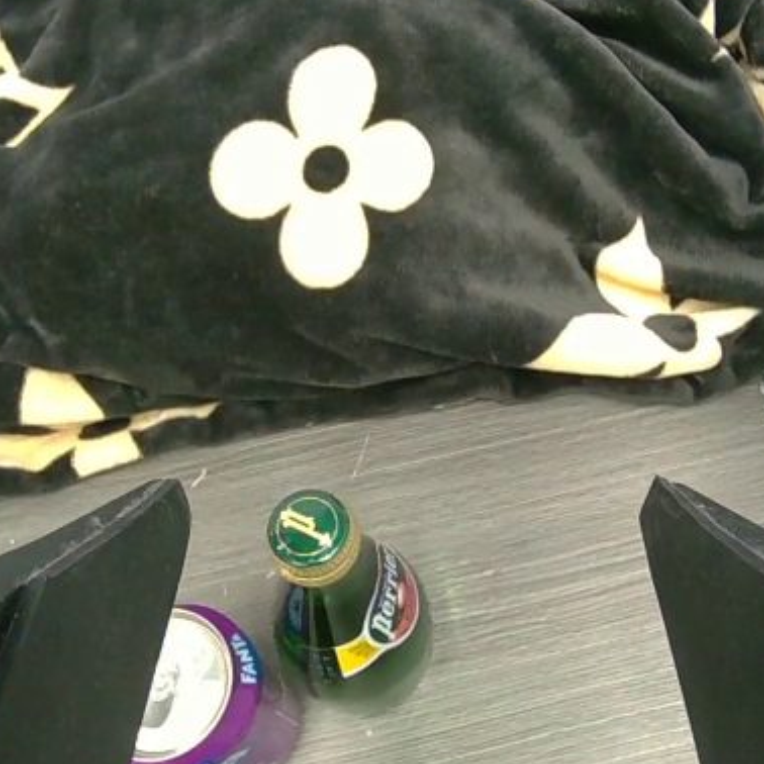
> need to line the fingers up with the black blanket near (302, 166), which way, left or right? Answer in a sentence.
The lateral correction needed for the black blanket is to the left.
> By how much, and which way, is the purple can off to the side of the gripper? Answer in a sentence.
For the fingers to line up with the purple can, the hand should shift 70 millimeters to the left.
> Should you shift left or right to be lined up with the bottle near (356, 627)? Answer in a sentence.
Relative to my fingers, the bottle near (356, 627) is on my left.
